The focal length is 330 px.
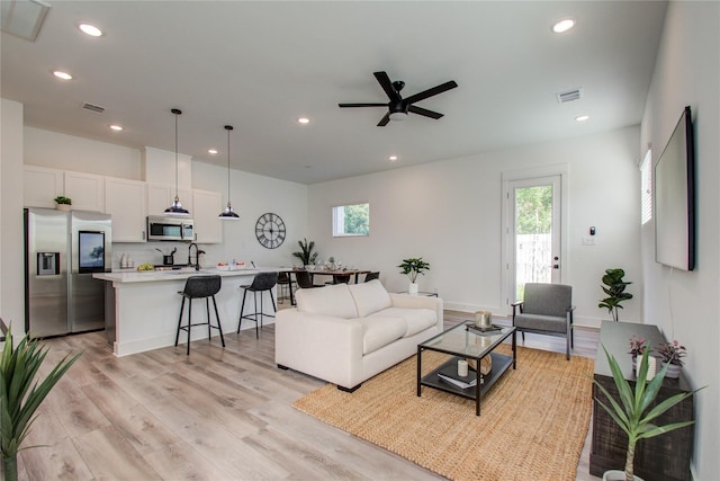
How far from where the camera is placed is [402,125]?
4.68m

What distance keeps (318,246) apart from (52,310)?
5.26 metres

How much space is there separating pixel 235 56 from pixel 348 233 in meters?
5.50

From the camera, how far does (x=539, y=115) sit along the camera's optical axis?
4293 millimetres

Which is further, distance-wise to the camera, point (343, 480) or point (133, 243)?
point (133, 243)

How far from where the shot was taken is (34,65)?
124 inches

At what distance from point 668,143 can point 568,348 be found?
7.43 ft

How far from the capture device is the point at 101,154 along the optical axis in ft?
17.9

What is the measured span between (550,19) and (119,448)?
417 cm

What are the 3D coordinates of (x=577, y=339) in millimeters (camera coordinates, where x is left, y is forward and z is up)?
(-2889, 4391, -1314)

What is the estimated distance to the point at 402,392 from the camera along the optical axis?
2.78m

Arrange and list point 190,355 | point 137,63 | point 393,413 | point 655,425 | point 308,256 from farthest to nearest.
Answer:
point 308,256, point 190,355, point 137,63, point 393,413, point 655,425

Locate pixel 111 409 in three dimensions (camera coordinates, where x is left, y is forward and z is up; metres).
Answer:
(1.90, 2.53, -1.29)

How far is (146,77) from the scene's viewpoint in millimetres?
3326

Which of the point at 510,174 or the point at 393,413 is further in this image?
the point at 510,174

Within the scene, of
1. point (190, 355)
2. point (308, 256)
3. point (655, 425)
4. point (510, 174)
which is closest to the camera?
point (655, 425)

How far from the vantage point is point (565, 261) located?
16.9 feet

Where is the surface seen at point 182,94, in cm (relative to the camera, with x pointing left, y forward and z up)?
(198, 369, 163)

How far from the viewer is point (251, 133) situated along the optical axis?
4984 mm

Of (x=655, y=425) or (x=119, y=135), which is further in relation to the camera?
(x=119, y=135)

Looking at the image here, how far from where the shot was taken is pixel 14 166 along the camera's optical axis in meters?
3.96

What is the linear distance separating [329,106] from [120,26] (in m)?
2.07

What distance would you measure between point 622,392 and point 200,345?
13.8ft
